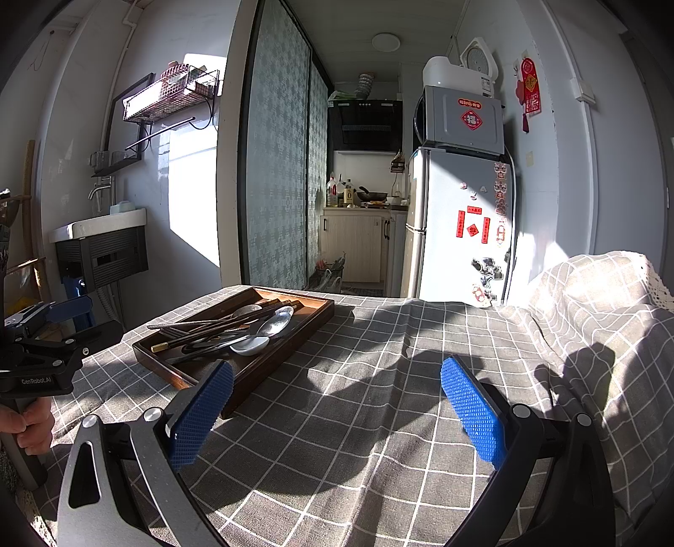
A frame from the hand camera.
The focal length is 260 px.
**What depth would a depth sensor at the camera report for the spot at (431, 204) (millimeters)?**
850 mm.

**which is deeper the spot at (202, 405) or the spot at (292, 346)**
The spot at (292, 346).

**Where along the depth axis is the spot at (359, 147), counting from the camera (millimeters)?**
2394 mm.

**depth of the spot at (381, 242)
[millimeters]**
2206 mm.

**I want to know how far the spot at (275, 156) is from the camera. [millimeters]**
1229 mm.

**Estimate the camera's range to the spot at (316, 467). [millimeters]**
164 mm.

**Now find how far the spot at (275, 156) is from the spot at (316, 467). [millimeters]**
1376 mm.

